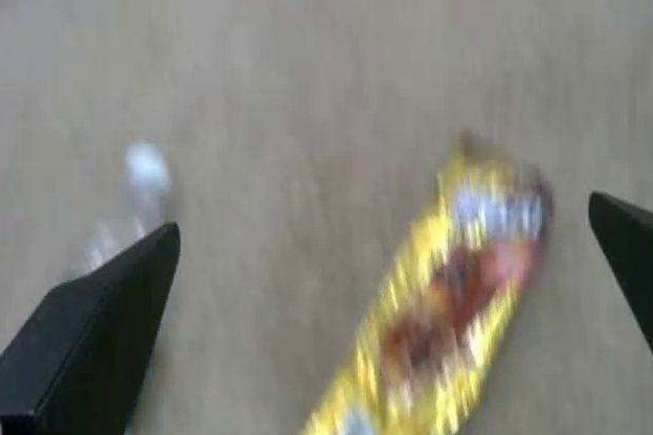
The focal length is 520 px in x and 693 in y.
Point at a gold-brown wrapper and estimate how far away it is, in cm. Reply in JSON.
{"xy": [406, 388], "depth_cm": 28.4}
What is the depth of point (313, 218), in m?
0.366
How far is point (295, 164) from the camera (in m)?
0.392
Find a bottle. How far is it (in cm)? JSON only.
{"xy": [148, 179], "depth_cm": 36.9}
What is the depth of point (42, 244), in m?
0.406
